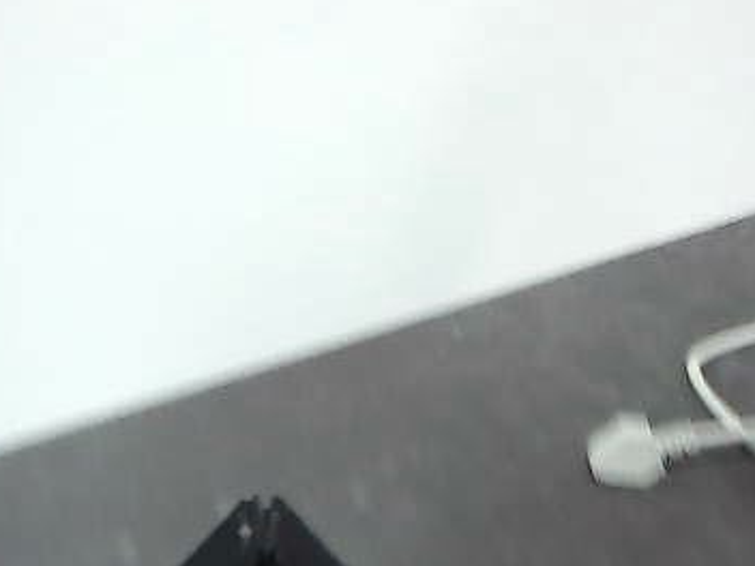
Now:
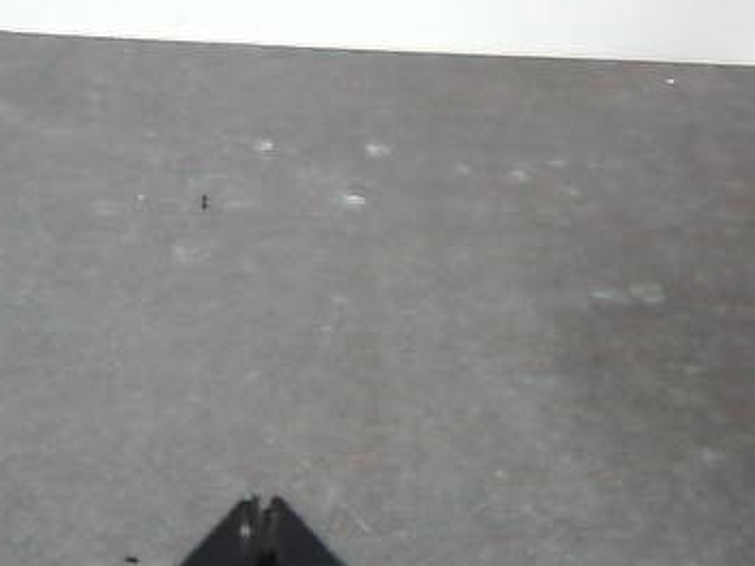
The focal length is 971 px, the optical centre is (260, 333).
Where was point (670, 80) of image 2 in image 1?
[457, 334]
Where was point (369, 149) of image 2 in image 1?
hidden
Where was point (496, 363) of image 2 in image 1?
out of view
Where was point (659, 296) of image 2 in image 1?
out of view
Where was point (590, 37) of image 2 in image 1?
[378, 311]
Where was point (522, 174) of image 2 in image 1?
[363, 499]
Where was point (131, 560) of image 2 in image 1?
out of view
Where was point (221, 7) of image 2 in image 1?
[52, 400]
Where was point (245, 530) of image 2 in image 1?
on the gripper
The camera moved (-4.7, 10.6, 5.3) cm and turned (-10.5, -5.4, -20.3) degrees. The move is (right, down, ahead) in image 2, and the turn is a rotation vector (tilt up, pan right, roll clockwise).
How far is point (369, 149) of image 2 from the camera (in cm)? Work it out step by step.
In image 1: hidden, so can't triangulate
Depth ≈ 55.5 cm
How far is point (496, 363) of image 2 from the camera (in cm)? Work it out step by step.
In image 1: out of view, so can't triangulate
Depth ≈ 37.6 cm
